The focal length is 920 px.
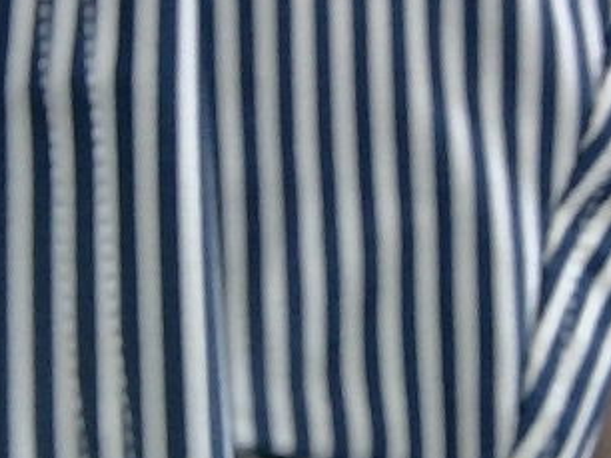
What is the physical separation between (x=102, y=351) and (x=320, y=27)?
0.192 ft

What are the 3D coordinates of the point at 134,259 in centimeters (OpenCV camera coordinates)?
(-2.5, 0.4, 13.5)

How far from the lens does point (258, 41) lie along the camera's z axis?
0.461ft

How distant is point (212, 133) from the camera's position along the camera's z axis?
14.0cm

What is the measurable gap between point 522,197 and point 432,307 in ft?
0.074

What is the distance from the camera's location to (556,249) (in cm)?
14.9

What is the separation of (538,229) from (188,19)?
0.210ft

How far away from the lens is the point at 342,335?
0.474 ft

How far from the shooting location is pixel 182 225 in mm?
135

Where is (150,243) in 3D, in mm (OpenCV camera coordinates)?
(-23, 2, 135)

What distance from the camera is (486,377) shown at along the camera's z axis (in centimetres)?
14.5

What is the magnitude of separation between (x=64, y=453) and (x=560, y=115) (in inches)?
3.60

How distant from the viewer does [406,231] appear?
0.145 metres

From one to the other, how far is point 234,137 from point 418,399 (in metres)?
0.050

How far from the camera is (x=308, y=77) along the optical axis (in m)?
0.141

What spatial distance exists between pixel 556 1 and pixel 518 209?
0.034m

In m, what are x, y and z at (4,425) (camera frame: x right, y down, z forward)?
(-0.043, 0.028, 0.134)

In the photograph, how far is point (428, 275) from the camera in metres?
0.145
